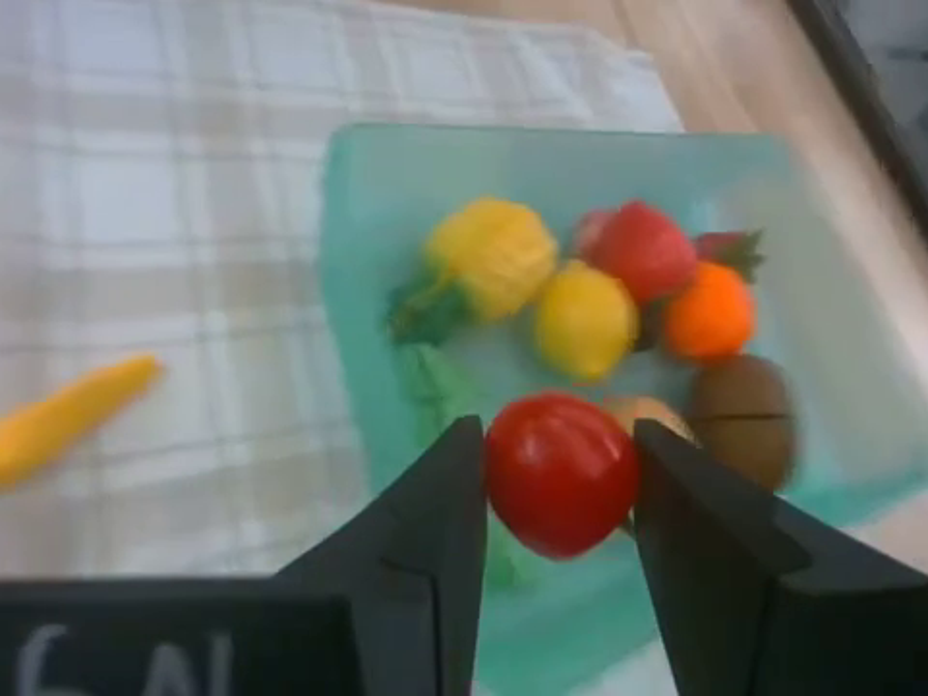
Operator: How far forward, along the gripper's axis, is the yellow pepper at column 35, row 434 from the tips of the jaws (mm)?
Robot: 61
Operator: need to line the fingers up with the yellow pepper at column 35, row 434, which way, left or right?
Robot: left
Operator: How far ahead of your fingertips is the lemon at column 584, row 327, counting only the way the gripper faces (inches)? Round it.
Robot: 6
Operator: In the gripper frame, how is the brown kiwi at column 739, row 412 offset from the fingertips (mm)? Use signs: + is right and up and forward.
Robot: 89, -67, 147
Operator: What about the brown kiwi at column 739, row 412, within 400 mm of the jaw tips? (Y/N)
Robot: Y
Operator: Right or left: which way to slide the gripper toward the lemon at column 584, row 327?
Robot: right
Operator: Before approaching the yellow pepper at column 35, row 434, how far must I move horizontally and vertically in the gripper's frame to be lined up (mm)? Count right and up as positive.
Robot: -147, -31
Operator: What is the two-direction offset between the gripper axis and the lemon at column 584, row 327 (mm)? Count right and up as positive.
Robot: 21, -30
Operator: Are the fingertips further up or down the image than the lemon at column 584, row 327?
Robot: down
